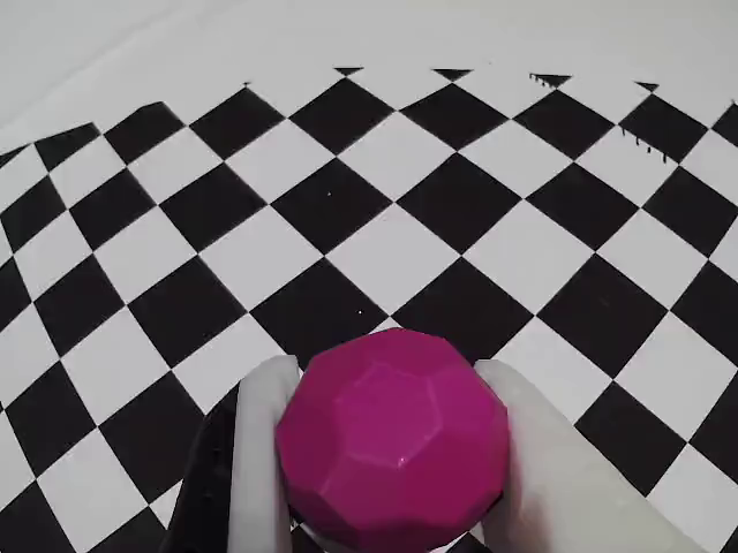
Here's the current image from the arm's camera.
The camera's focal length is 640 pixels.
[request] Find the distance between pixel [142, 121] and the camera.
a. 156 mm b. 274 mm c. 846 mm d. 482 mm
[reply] a
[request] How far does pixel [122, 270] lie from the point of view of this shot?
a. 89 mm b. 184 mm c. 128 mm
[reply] c
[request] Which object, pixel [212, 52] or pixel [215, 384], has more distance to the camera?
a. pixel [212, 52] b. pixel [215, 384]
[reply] a
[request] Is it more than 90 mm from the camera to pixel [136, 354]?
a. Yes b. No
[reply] a
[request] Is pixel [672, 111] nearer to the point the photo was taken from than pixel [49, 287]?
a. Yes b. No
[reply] b
